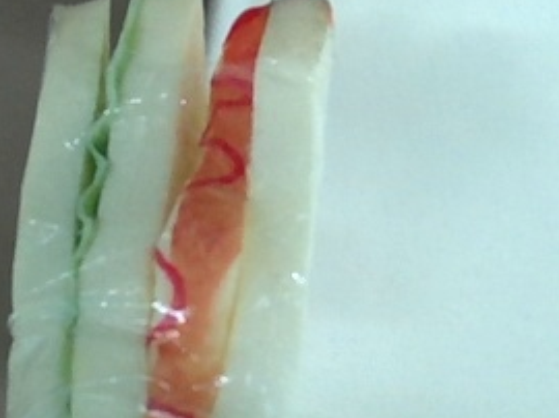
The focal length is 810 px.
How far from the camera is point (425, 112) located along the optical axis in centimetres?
23.5

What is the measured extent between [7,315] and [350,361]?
11.6 centimetres

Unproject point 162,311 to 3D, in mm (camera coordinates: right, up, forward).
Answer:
(-16, -14, 110)

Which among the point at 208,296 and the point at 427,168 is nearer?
the point at 208,296

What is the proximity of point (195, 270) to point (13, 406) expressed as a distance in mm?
32

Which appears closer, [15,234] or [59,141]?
[59,141]

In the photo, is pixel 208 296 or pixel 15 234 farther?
pixel 15 234

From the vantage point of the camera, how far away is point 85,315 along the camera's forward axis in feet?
0.362

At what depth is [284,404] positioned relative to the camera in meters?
0.110

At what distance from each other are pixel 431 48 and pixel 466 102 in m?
0.019

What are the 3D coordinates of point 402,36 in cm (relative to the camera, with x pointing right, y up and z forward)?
(3.4, 4.9, 22.7)

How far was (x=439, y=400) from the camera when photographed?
0.275 m

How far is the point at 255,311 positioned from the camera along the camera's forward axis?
11.1 centimetres

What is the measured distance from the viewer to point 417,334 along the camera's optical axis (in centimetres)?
26.5

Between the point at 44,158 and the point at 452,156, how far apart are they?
14.9cm

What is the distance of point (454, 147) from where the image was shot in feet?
0.786

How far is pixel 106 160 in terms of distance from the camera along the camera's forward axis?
118mm

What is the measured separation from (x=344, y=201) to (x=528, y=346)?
7.8cm

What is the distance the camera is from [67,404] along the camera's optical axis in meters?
0.108

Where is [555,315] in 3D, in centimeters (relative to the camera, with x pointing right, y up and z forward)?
(8.6, -3.3, 26.1)

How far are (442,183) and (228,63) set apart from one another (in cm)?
13.5
